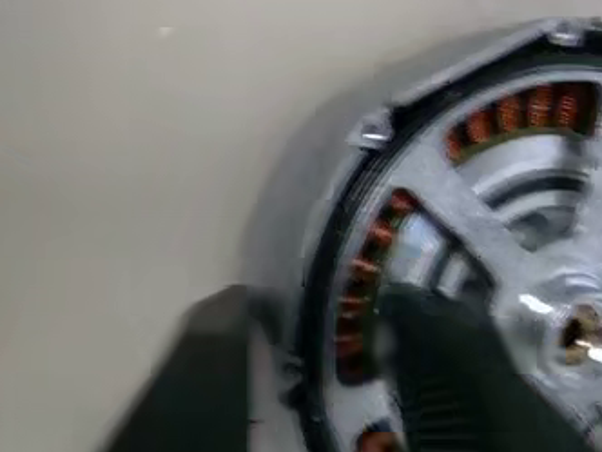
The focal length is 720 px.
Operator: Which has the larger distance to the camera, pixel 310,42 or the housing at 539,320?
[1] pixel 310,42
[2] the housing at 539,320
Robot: [1]
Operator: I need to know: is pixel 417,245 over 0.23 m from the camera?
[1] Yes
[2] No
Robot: [2]
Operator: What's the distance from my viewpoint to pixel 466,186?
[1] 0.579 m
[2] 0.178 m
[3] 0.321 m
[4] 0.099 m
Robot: [4]
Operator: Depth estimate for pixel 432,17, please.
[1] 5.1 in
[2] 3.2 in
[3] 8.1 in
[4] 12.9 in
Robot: [1]
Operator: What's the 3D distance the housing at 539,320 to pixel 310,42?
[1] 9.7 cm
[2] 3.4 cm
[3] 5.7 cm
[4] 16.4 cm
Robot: [3]
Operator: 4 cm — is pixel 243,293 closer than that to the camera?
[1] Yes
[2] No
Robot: [2]
